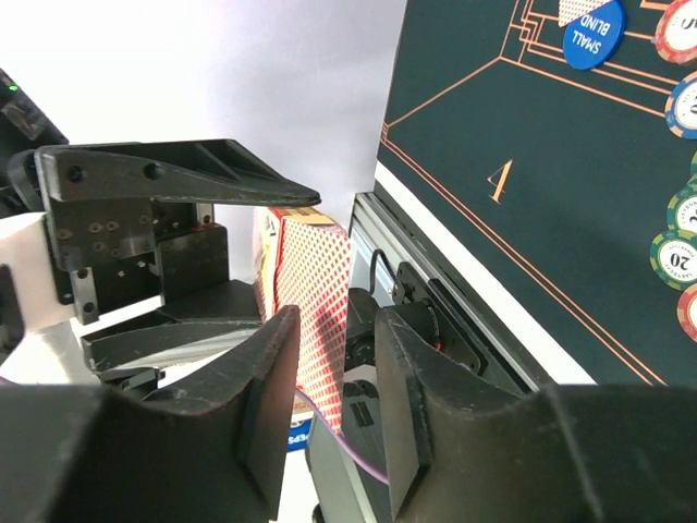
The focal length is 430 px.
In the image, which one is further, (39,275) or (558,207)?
(558,207)

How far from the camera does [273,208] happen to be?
21.2 centimetres

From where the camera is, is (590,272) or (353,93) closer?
(590,272)

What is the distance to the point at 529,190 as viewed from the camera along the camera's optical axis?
0.385 metres

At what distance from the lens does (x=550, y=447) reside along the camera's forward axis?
34 millimetres

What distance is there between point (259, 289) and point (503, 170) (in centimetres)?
28.4

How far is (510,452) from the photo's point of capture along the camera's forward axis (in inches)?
1.61

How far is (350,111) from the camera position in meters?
0.652

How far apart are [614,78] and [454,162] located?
0.649ft

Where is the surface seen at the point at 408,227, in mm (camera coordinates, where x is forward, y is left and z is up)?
(597, -87, 45)

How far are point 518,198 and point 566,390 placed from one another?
397 mm

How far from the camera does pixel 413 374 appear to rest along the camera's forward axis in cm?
8.6

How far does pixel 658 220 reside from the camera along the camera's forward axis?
0.281m

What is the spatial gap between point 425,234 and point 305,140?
0.246m

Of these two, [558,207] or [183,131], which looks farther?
[183,131]

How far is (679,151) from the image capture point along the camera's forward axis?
26.6 cm

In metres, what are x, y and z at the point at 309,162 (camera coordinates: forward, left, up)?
(0.685, 0.058, 0.155)
